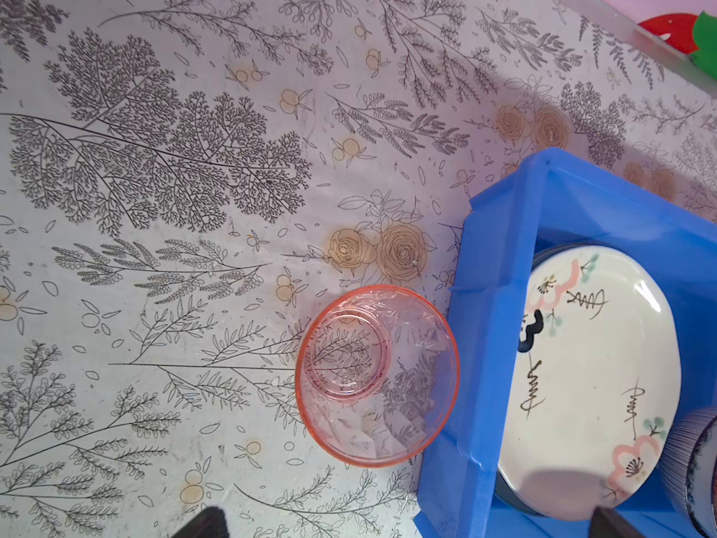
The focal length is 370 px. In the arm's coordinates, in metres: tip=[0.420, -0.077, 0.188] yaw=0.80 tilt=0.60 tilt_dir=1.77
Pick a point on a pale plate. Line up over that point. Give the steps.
Pale plate: pixel (599, 373)
Going straight down, the gripper lands at: (314, 397)
Error right in the image ≈ 0.229 m
Error up in the image ≈ 0.008 m
Image right, in the arm's axes = (cos(yaw), sin(yaw)) = (cos(0.80), sin(0.80)) = (0.697, 0.717)
Image up, in the arm's axes = (-sin(yaw), cos(yaw)) = (-0.717, 0.697)
Move = error right × image right + error up × image up = 0.229 × (0.697, 0.717) + 0.008 × (-0.717, 0.697) = (0.154, 0.170) m
Target = tip + move = (0.420, -0.077) + (0.154, 0.170) = (0.574, 0.093) m
Distance to move = √(0.154² + 0.170²) = 0.229 m
Lined up to begin with (within 0.02 m)? 0.229 ≥ 0.02, so no
